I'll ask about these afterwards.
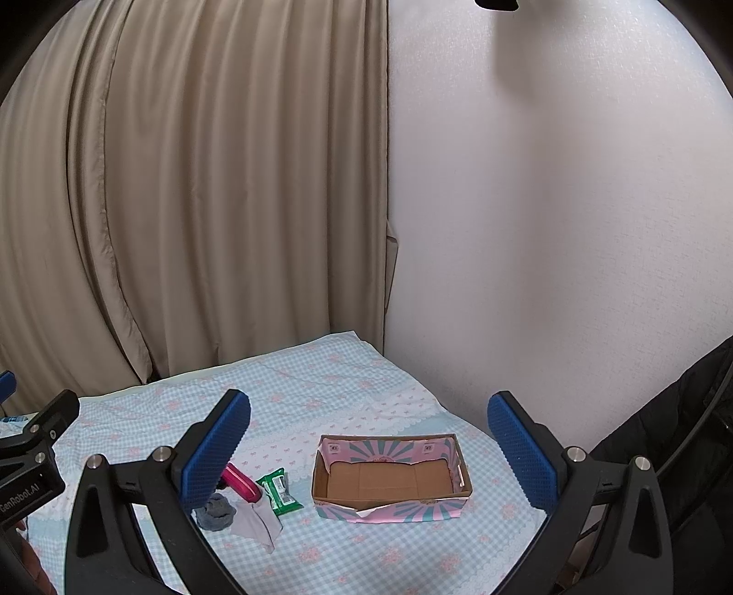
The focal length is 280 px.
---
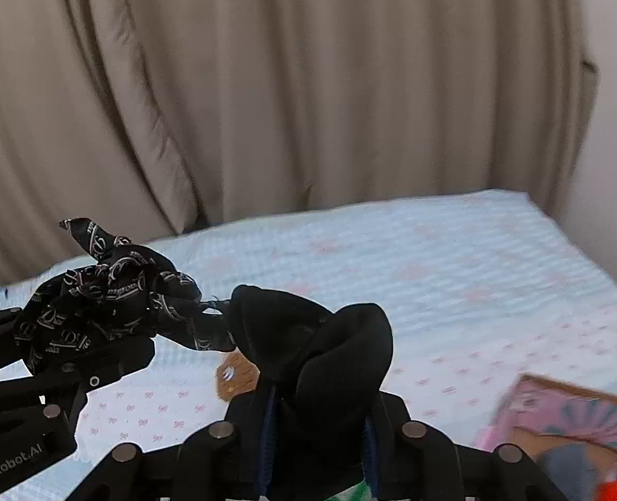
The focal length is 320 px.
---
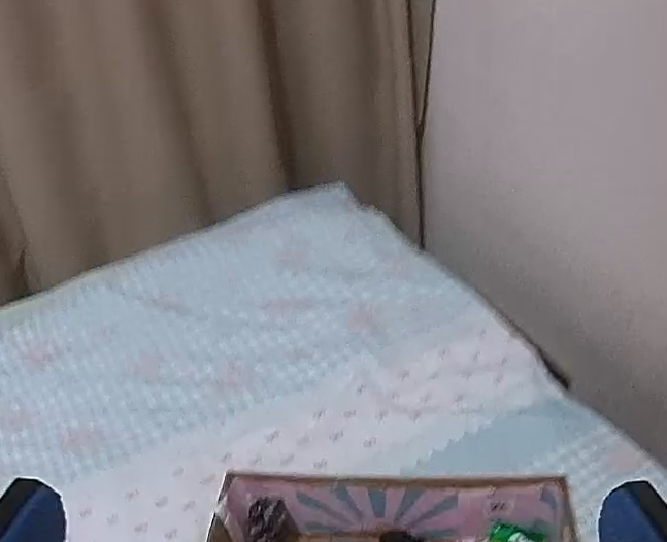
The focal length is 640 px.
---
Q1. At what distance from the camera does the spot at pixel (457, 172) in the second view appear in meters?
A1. 0.755 m from the camera.

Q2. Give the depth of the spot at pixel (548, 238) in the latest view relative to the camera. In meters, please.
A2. That's 0.881 m.

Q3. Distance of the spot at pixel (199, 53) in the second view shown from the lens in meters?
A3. Approximately 0.614 m.

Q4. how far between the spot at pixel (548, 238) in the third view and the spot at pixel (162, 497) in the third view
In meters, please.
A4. About 0.625 m.

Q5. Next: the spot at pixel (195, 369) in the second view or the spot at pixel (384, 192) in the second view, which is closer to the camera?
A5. The spot at pixel (195, 369) in the second view is the nearer one.

